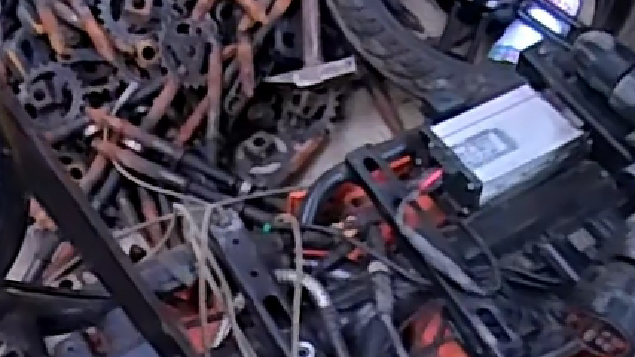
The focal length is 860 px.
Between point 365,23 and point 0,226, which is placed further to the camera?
point 365,23

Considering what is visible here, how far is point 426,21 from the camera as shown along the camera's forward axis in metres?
1.24

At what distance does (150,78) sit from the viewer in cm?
104.6

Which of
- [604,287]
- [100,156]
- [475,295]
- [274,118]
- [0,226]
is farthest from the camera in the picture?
[274,118]

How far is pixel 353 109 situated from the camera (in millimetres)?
1117

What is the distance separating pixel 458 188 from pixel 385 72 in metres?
0.39

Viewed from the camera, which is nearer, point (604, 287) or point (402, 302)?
point (604, 287)

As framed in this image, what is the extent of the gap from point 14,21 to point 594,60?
0.72 meters

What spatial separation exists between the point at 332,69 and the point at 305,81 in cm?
4.0

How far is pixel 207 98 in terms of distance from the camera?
1023 millimetres

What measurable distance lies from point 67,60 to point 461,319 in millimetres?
650

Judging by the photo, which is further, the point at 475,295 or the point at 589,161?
the point at 589,161

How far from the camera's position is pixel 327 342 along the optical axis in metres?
0.59

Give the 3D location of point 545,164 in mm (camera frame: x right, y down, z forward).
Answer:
(177, -11, 687)

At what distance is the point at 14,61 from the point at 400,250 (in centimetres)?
62.8

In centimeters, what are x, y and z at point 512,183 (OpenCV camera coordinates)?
(15.0, 0.4, 67.8)

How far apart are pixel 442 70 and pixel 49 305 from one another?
57.4 centimetres

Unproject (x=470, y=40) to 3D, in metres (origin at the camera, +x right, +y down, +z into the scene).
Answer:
(0.192, -0.173, 1.104)

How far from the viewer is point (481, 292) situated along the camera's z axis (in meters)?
0.60

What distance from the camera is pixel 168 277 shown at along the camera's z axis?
2.111 feet

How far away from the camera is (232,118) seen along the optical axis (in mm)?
1037

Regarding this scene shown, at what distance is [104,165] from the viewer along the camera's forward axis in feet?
3.25

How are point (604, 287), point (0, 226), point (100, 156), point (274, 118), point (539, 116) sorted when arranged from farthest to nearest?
point (274, 118) → point (100, 156) → point (539, 116) → point (604, 287) → point (0, 226)
